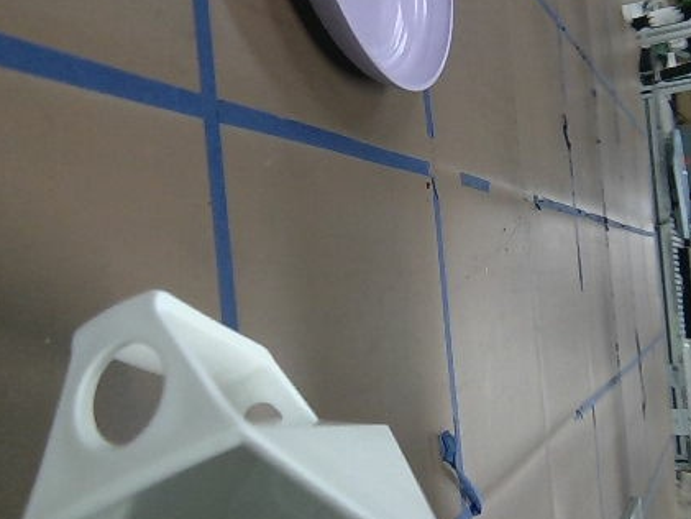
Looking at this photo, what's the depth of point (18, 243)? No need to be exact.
9 in
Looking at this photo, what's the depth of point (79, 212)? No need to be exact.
10 in
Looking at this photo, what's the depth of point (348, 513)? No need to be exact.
6 in
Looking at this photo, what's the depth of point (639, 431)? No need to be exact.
50 in
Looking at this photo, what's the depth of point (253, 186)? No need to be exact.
13 in
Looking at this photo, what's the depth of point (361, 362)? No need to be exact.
16 in
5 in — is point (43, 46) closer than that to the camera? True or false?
false
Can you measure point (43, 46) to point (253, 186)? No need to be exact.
4 in
